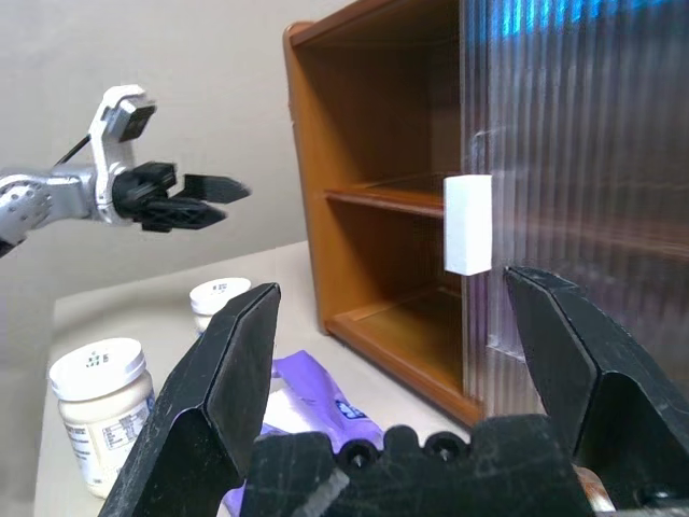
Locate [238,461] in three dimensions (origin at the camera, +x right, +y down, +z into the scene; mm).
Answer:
(-18, 36, 74)

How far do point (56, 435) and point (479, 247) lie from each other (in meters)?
0.339

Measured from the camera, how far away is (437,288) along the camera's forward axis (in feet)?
1.760

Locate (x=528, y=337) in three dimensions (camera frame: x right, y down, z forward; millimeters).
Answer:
(43, 18, 95)

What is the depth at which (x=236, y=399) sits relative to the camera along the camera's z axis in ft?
0.251

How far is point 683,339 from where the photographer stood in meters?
0.188

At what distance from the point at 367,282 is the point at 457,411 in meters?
0.200

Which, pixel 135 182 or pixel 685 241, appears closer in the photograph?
pixel 685 241

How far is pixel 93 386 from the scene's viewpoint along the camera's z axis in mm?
251

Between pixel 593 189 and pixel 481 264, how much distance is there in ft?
0.231

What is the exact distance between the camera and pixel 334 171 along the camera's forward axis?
0.429 m

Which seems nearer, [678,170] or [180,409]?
[180,409]

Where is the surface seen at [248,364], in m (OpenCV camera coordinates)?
(-0.018, 0.021, 0.084)

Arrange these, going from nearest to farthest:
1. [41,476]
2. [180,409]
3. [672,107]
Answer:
[180,409] < [672,107] < [41,476]

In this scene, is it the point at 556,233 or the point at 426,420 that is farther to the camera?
the point at 426,420

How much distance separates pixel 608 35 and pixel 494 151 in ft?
0.247

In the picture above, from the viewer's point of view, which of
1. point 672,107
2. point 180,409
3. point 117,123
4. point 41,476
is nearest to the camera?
point 180,409

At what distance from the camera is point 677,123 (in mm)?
176

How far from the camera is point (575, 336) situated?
7.4 cm

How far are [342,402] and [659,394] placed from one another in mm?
220

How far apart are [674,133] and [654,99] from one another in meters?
0.017

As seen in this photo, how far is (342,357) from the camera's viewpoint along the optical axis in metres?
0.431

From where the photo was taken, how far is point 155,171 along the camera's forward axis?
42.3 centimetres
